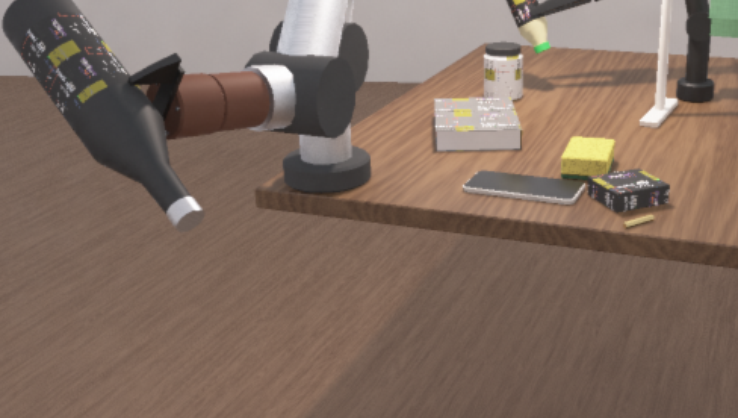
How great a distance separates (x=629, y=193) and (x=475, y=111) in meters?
0.42

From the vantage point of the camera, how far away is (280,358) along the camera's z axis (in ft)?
7.89

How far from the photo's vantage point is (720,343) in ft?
7.67

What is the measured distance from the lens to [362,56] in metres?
1.30

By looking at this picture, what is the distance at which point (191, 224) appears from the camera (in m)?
0.90

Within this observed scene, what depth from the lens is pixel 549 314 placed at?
253.7 centimetres

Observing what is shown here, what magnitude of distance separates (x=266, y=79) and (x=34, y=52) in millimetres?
238

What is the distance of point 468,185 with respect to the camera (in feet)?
4.22

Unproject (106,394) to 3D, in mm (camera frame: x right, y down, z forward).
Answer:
(-623, 442, 2294)

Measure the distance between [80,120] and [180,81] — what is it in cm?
10.5

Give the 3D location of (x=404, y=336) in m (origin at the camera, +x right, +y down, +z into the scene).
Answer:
(0.095, 0.338, 2.467)

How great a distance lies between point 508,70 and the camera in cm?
168.7

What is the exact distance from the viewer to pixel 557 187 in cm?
126.6

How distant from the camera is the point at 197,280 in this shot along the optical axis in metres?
2.86

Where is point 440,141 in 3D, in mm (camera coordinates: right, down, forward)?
(113, -105, 1457)

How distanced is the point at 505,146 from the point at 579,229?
329mm
